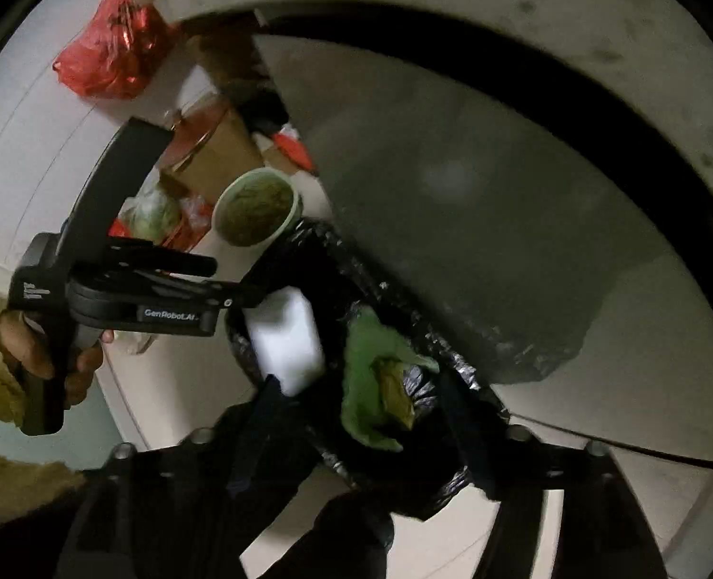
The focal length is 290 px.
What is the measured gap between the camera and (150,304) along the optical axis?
0.393ft

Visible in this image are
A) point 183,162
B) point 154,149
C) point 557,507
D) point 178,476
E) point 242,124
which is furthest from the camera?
point 242,124

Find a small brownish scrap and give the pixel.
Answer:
[396, 393]

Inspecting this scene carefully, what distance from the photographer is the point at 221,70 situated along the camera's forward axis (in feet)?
2.126

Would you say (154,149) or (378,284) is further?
(378,284)

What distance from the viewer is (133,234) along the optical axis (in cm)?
81.2

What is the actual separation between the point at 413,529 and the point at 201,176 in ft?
4.021

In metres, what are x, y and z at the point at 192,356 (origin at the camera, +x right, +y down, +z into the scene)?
(-0.524, 0.207, 0.811)

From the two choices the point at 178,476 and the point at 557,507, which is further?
the point at 557,507

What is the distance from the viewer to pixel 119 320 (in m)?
0.107

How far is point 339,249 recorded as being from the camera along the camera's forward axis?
382mm

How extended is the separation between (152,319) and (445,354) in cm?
30.0

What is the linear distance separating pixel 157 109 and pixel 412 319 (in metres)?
1.146

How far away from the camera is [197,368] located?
2.610 ft

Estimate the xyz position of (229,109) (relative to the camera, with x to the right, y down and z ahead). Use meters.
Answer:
(-0.405, -0.585, 0.749)

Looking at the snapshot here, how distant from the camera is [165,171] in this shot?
2.486 feet

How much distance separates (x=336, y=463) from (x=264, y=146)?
1.120 metres

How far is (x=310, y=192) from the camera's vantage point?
3.070 ft
